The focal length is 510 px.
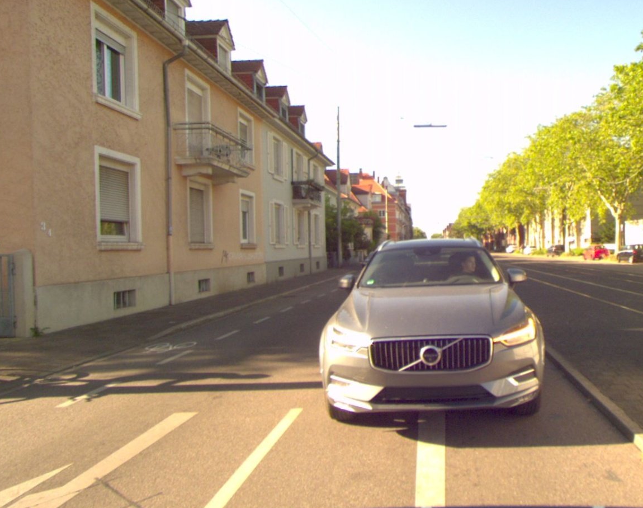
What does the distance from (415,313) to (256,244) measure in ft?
58.5

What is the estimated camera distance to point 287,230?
26223 millimetres

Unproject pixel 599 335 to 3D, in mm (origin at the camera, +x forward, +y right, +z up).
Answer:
(7726, 4628, -1365)

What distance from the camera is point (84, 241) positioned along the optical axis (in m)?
11.9

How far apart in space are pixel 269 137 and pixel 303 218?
703cm

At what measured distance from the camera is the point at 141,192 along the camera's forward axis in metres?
14.0

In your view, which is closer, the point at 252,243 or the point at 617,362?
the point at 617,362

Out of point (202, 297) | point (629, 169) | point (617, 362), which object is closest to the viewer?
point (617, 362)

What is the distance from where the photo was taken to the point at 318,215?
111 feet

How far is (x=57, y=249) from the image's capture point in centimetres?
1120

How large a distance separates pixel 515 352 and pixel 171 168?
13226 millimetres

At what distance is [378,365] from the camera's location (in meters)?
3.87

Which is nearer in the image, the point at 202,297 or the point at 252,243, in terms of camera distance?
the point at 202,297

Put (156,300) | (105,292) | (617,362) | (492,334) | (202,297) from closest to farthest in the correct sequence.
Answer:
(492,334)
(617,362)
(105,292)
(156,300)
(202,297)

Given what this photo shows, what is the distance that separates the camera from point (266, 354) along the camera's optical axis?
28.8 feet

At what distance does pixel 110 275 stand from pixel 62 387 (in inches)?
212

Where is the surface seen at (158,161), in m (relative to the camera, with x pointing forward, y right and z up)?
(14.84, -4.12, 2.45)

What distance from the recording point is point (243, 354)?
903 centimetres

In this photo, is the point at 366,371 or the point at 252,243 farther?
the point at 252,243

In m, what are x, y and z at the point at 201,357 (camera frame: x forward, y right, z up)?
(8.96, -1.85, -1.70)

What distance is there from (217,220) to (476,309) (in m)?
14.7

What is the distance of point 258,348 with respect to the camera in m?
9.46

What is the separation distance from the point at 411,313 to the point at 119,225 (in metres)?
10.6
